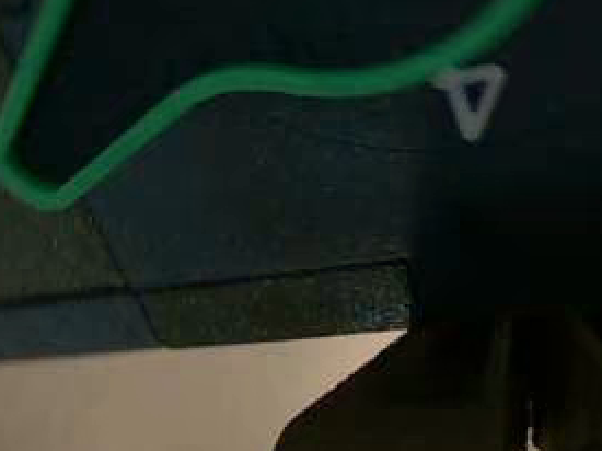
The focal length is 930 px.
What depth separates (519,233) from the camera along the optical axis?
0.324 ft

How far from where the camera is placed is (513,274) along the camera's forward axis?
0.335ft

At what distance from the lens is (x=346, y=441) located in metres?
0.084

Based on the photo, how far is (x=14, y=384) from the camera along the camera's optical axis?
0.954 feet

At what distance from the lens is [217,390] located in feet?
0.865

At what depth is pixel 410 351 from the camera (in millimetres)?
103

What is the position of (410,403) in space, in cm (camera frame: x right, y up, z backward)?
(1.1, -1.7, -9.0)

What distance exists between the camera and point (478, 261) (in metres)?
0.103

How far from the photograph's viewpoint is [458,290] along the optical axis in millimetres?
106

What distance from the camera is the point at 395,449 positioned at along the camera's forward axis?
3.21 inches
